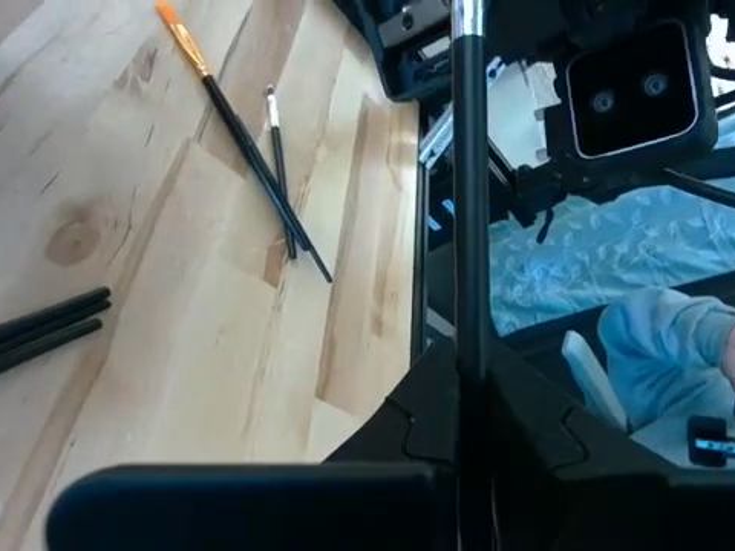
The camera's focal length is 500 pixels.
- the thin dark brush at 466,308 depth (from camera): 0.09 m
- closer one (the spot at pixel 414,316, the spot at pixel 486,368): The spot at pixel 486,368
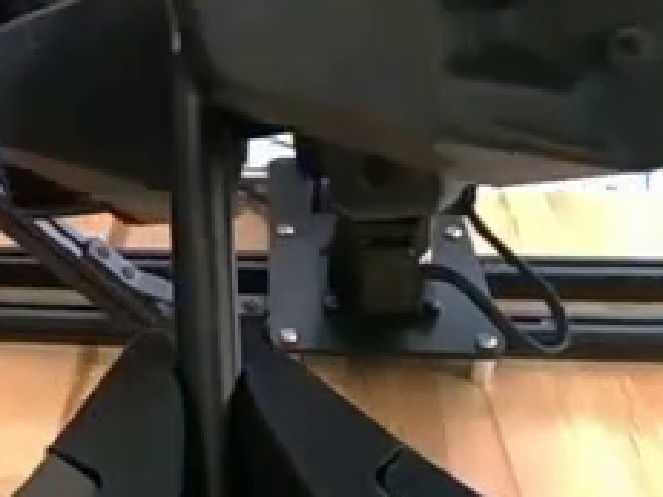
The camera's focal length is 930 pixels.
- the spot at pixel 394,458 depth (from camera): 0.08 m
- closer one (the spot at pixel 509,27, the spot at pixel 365,426): The spot at pixel 365,426
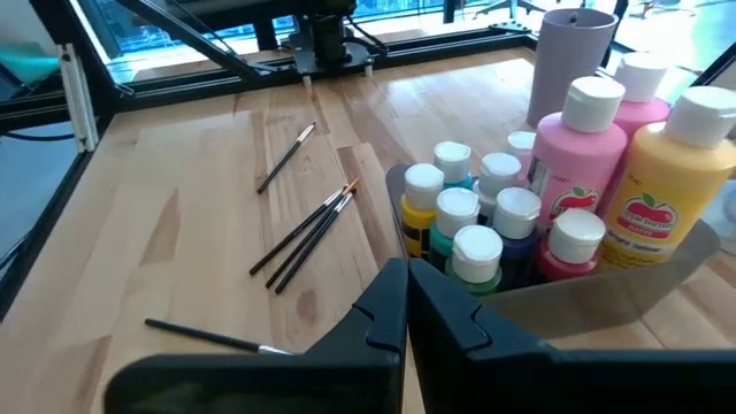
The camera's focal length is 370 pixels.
- the spot at pixel 238,282 depth (from camera): 0.33 m
- closer one (the spot at pixel 418,100, the pink bottle at 587,150): The pink bottle at 587,150
